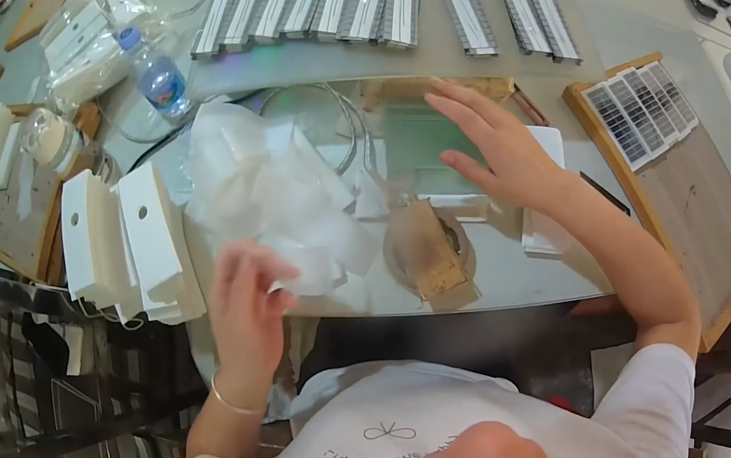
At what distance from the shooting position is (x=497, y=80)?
0.393m

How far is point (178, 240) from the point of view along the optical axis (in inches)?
17.46

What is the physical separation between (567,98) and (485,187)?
0.891 ft

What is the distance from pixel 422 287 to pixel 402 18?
1.002ft

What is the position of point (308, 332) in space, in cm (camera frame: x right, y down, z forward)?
(-11.5, 20.2, 68.0)

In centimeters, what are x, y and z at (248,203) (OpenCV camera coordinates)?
(-13.7, -2.8, 40.4)

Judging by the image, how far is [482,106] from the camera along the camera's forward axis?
1.058ft

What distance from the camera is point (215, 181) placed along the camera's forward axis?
0.404 metres

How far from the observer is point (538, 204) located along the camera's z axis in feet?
1.058

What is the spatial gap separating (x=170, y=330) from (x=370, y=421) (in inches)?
25.61

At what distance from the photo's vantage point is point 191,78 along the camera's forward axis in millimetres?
396

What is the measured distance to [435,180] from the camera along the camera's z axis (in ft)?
1.445

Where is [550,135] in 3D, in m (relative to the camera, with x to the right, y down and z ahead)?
(0.239, -0.119, 0.414)

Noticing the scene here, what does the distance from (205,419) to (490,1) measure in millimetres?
628

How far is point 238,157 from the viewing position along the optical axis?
1.288 feet

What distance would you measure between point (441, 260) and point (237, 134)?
0.275m

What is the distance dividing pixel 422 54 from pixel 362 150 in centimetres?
14.3

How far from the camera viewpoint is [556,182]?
309mm
